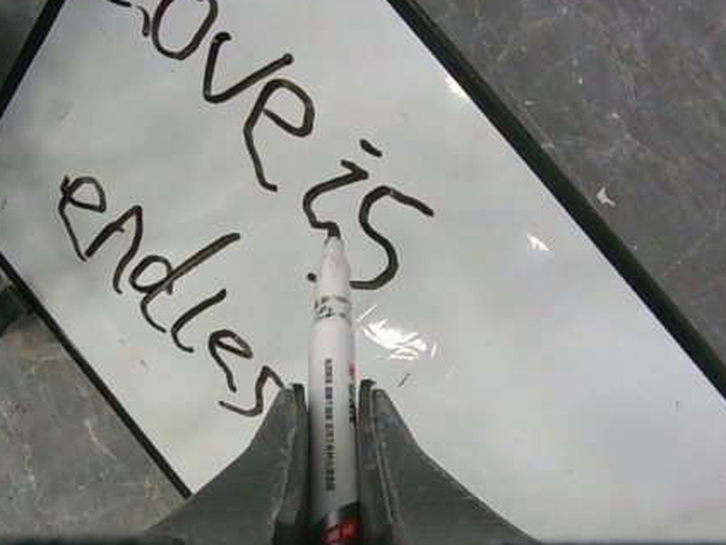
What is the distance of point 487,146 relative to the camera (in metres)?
0.222

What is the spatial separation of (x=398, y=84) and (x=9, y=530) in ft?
0.870

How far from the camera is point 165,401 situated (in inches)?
12.08

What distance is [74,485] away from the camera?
0.335 metres

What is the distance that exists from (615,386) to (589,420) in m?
0.015

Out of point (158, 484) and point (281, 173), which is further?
point (158, 484)

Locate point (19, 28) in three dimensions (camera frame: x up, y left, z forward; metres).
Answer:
(0.122, 0.172, 0.373)

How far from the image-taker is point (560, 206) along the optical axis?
0.217 meters

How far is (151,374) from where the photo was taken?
1.004 ft

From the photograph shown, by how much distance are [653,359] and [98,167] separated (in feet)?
0.695

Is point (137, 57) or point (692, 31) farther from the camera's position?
point (692, 31)

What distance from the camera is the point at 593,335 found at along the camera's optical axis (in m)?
0.223

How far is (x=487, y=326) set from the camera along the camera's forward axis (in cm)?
23.7

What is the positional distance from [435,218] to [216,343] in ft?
0.346

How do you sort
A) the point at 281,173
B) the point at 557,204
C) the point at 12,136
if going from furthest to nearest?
the point at 12,136, the point at 281,173, the point at 557,204

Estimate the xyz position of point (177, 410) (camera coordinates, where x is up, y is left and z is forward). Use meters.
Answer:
(-0.058, 0.078, 0.306)

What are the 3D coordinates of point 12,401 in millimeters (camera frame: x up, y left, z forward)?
(-61, 164, 339)

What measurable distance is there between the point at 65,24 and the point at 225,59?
71 mm

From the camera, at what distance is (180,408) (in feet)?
0.998

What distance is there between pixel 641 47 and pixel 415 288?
0.824ft

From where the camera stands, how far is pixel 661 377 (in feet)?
0.713

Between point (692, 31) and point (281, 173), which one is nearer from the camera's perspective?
point (281, 173)

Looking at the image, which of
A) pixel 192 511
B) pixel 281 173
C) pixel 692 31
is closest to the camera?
pixel 192 511
